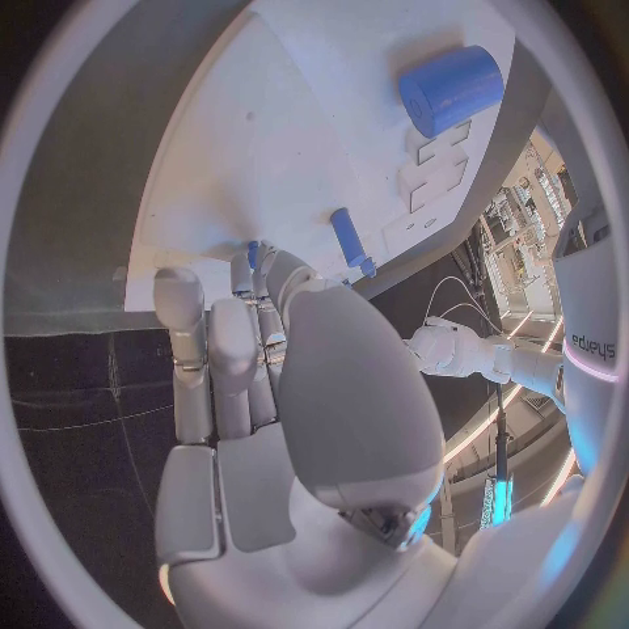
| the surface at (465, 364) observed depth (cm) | 30.8 |
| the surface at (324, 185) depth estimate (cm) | 12.2 |
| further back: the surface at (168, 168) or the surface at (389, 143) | surface at (389, 143) |
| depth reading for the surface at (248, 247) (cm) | 15.0 |
